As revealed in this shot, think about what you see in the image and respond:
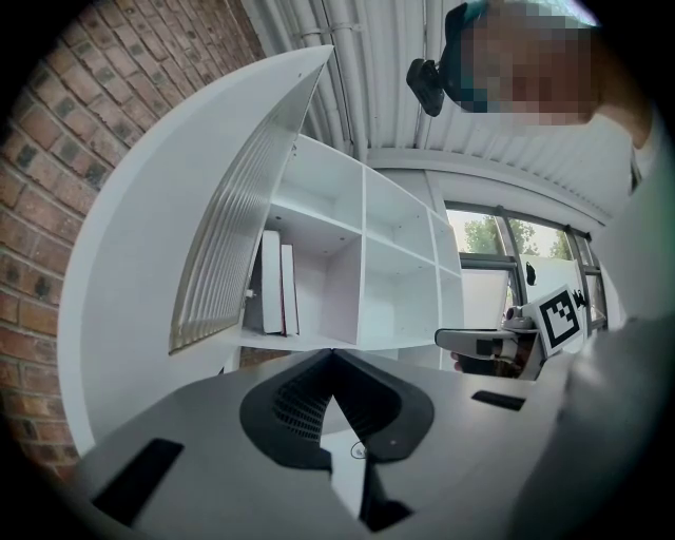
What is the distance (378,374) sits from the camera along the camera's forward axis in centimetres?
6.9

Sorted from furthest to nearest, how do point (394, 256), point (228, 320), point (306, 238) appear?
point (394, 256) > point (306, 238) > point (228, 320)

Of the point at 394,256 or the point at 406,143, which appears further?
the point at 406,143

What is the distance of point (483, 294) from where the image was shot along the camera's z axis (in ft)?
4.00

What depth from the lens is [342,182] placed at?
0.64m

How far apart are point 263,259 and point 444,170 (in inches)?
70.15

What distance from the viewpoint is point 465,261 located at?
1274 millimetres

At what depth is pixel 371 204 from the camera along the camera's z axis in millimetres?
745

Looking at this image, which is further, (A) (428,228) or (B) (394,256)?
(A) (428,228)

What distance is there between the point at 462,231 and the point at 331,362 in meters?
1.98

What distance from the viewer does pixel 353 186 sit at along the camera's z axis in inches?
22.86

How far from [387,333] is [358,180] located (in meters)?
0.69

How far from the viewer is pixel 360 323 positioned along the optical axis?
1.288 ft

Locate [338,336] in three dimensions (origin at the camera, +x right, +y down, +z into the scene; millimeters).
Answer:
(7, 204, 454)

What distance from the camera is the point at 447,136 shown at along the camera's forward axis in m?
1.06

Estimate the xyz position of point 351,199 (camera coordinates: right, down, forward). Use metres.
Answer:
(0.061, -0.261, 0.571)

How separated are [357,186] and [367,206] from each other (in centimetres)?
22.2
